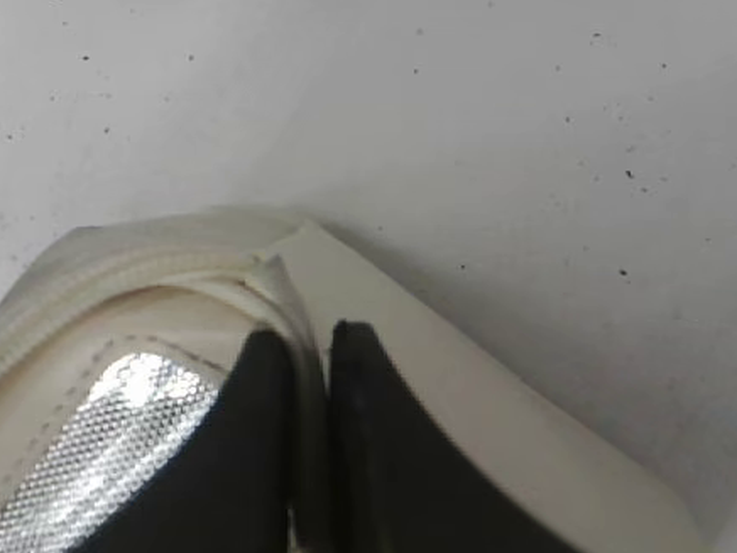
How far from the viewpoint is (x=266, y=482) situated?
7.9cm

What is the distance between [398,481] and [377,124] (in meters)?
0.180

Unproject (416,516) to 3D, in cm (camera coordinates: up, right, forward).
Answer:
(-2.0, 0.4, 7.4)

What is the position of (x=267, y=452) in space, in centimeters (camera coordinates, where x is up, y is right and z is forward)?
(-1.7, -1.0, 8.4)

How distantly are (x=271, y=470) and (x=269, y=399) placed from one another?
0.52 inches

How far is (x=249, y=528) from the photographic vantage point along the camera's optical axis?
0.235ft

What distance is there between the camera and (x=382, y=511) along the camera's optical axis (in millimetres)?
74

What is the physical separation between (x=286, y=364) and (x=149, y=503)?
3.1cm

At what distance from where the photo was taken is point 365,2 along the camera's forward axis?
0.809 ft

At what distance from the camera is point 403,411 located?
9.2 centimetres

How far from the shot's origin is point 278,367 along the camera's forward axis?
10.1cm

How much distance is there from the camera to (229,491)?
0.077 metres

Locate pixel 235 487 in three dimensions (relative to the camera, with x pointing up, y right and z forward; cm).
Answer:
(-1.9, -1.2, 7.8)

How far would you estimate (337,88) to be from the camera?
0.250 m

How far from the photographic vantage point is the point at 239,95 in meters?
0.256
